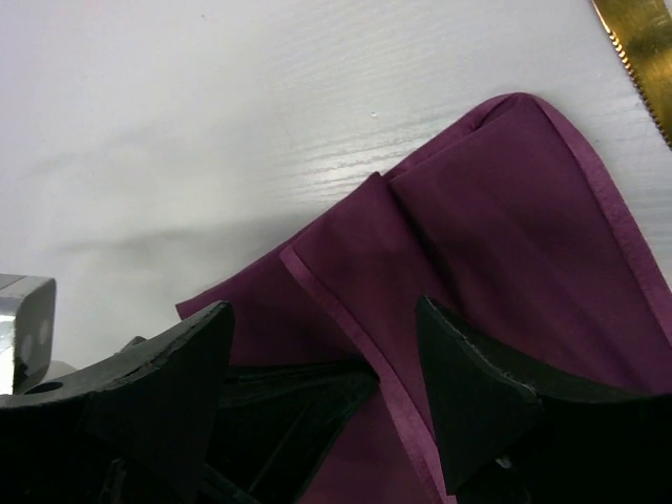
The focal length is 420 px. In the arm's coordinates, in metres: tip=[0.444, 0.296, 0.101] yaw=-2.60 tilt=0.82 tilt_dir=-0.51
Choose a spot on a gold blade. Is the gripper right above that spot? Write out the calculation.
Gold blade: at (637, 25)
Spot straight below the gripper: (385, 274)
Offset right in the image ~ 0.091 m
Offset up in the image ~ 0.096 m
Image right, in the arm's axes = (cos(yaw), sin(yaw)) = (cos(-2.60), sin(-2.60)) = (-0.857, -0.516)
Image up, in the arm's axes = (-sin(yaw), cos(yaw)) = (0.516, -0.857)
Move = offset right * image right + offset up * image up = 0.091 * (-0.857, -0.516) + 0.096 * (0.516, -0.857) = (-0.028, -0.129) m
Target = tip + move = (0.444, 0.296) + (-0.028, -0.129) = (0.416, 0.167) m
Length of the move = sqrt((-0.028)**2 + (-0.129)**2) = 0.132 m
Lined up (within 0.02 m)? 0.132 >= 0.02, so no
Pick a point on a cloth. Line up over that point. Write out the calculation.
Cloth: at (502, 221)
Spot straight below the gripper: (385, 274)
Offset right in the image ~ 0.051 m
Offset up in the image ~ 0.027 m
Image right, in the arm's axes = (cos(yaw), sin(yaw)) = (cos(-2.60), sin(-2.60)) = (-0.857, -0.516)
Image up, in the arm's axes = (-sin(yaw), cos(yaw)) = (0.516, -0.857)
Move = offset right * image right + offset up * image up = 0.051 * (-0.857, -0.516) + 0.027 * (0.516, -0.857) = (-0.030, -0.049) m
Target = tip + move = (0.444, 0.296) + (-0.030, -0.049) = (0.414, 0.247) m
Length of the move = sqrt((-0.030)**2 + (-0.049)**2) = 0.057 m
Lined up before the move (within 0.02 m)? 0.057 >= 0.02, so no
